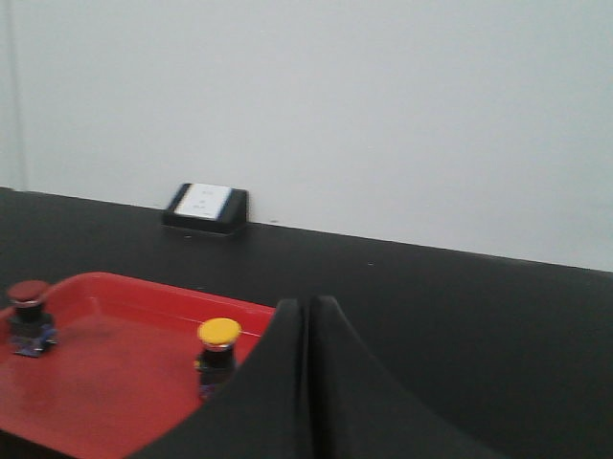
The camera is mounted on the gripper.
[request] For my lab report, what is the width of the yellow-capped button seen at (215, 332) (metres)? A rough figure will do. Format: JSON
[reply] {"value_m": 0.04}
